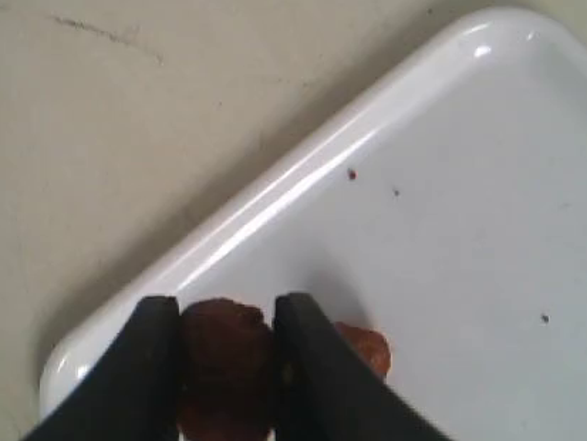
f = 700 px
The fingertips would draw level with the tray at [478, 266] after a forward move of 13.3 cm.
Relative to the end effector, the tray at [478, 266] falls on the right.
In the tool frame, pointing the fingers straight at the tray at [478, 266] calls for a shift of 9.8 cm to the right and 6.0 cm down.
